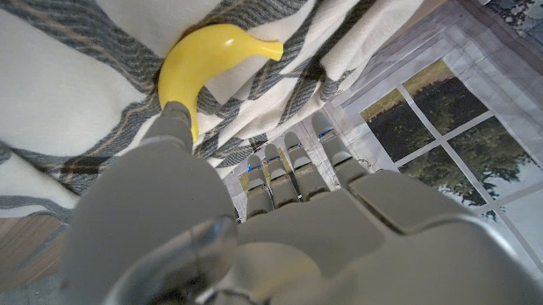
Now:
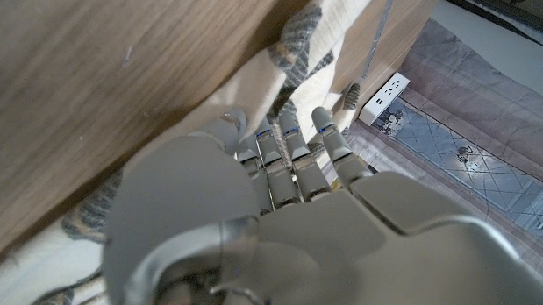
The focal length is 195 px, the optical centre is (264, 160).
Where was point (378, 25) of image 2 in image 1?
out of view
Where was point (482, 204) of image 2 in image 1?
out of view
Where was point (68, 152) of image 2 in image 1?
out of view
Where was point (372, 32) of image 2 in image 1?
out of view
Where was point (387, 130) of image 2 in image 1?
[517, 17]
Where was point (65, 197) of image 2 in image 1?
out of view
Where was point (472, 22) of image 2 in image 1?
out of view
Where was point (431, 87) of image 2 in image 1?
out of view
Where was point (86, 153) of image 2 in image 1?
out of view
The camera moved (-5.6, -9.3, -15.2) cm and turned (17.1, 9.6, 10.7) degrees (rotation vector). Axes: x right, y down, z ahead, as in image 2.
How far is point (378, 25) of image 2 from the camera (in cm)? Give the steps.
Same point in image 1: out of view, so can't triangulate
Depth ≈ 27.6 cm
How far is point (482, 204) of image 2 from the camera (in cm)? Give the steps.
Same point in image 1: out of view, so can't triangulate
Depth ≈ 49.4 cm
